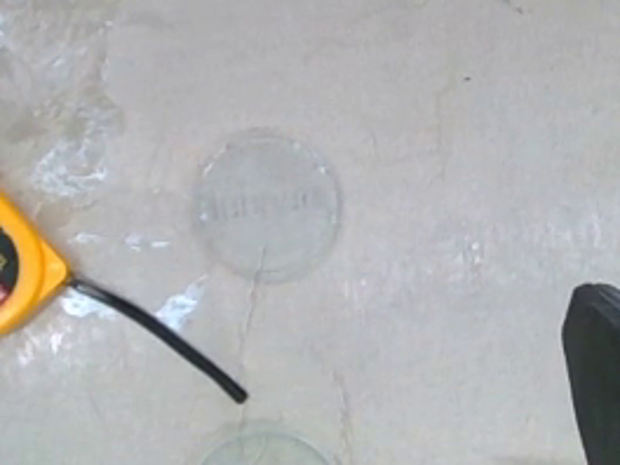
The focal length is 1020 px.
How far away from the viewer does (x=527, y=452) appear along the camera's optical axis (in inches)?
16.40

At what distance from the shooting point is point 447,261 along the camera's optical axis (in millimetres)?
419

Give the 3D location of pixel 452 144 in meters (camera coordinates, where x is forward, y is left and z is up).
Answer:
(0.421, -0.059, 0.037)

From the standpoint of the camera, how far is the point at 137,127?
41.5cm

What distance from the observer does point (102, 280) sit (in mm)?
412

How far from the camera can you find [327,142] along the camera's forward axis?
0.419m

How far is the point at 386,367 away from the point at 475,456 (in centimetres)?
5.0

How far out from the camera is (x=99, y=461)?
1.340 feet

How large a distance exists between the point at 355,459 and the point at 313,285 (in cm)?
7.0

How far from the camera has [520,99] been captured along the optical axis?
0.423 meters

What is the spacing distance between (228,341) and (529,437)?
0.127m

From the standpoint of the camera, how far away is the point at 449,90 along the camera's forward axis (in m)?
0.422

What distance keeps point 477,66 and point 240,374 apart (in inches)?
6.31

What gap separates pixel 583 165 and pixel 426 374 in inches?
4.28

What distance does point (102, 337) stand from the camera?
1.349 ft

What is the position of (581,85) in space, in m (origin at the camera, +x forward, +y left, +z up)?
(0.425, -0.115, 0.063)

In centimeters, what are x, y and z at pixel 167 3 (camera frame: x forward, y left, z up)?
(41.9, 6.0, 9.6)
